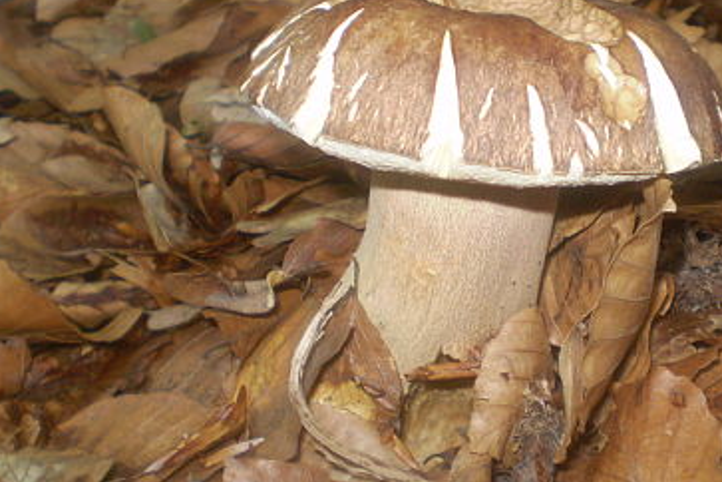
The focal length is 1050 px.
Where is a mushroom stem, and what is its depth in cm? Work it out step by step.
Location: (448, 261)
Edges: (368, 315), (555, 190)
Size in pixels = √((555 − 368)² + (315 − 190)²) = 225 px
Physical size ≈ 6.7 cm
Distance = focal length × physical size ÷ size in pixels = 1050 × 6.7 ÷ 225 = 31.3 cm
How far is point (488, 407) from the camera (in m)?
0.289
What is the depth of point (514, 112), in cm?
24.5
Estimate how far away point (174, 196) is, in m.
0.392
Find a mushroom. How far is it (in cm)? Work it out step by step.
Location: (480, 130)
Edges: (265, 118), (719, 90)
Size in pixels = √((719 − 265)² + (118 − 90)²) = 455 px
Physical size ≈ 11.2 cm
Distance = focal length × physical size ÷ size in pixels = 1050 × 11.2 ÷ 455 = 25.8 cm
